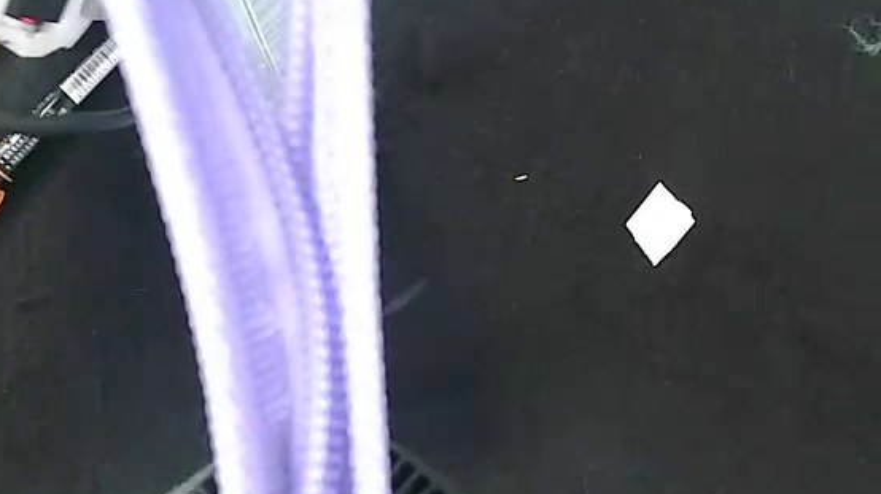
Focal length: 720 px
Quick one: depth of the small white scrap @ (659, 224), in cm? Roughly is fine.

27 centimetres from the camera.

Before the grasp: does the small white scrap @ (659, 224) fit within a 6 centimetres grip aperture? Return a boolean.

True

